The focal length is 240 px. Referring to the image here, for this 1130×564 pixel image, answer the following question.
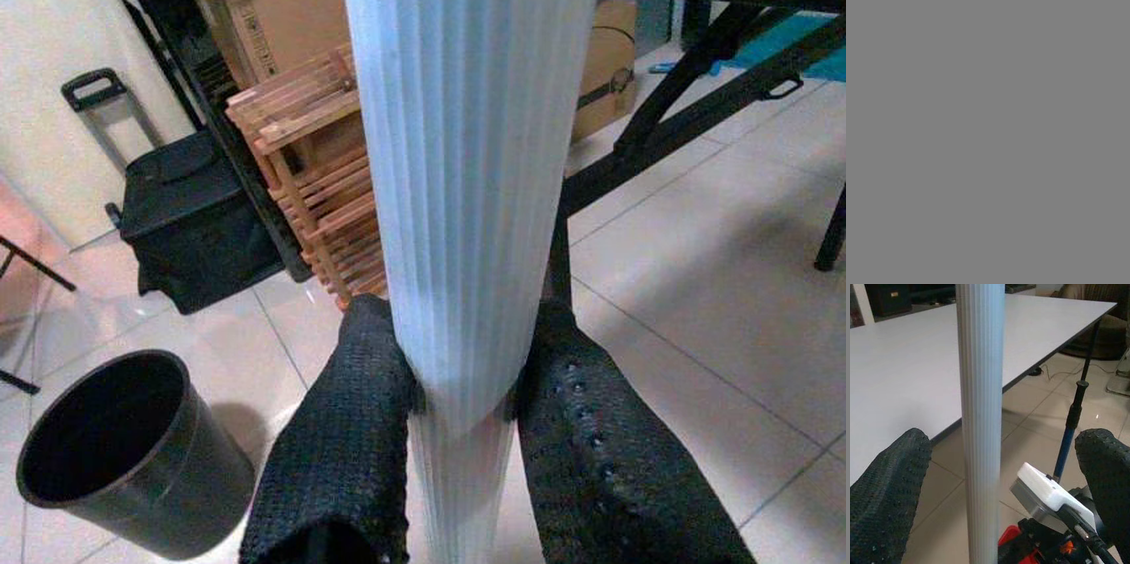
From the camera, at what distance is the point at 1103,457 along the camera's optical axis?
85 millimetres

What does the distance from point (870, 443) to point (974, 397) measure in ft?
1.016

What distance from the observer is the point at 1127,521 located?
0.071 m

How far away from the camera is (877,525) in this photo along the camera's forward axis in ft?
0.186

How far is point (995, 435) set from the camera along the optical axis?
98mm

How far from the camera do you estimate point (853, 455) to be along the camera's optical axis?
0.322 meters

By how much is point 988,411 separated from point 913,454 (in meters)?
0.033

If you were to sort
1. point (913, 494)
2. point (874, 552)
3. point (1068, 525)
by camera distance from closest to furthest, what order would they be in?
point (874, 552)
point (913, 494)
point (1068, 525)

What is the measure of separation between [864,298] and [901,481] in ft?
4.838

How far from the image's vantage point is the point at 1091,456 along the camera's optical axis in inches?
3.66

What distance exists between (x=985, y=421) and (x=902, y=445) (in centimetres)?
3.3

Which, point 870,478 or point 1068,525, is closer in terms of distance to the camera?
point 870,478

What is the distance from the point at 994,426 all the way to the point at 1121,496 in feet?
0.163

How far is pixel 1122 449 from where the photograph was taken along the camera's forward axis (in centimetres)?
7.9

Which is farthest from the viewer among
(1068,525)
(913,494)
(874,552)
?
(1068,525)

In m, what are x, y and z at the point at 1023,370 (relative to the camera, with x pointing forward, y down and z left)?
(0.550, -0.126, -0.080)

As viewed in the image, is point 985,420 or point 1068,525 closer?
point 985,420

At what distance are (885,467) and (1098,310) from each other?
1.152m

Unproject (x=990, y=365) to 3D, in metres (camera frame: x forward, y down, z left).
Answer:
(0.083, -0.021, 0.000)

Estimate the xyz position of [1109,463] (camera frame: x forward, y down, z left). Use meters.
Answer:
(0.081, 0.014, -0.041)

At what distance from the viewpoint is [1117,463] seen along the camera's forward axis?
3.04 inches

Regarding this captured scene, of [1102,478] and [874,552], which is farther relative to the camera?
[1102,478]

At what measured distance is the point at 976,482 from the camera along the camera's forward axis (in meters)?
0.108
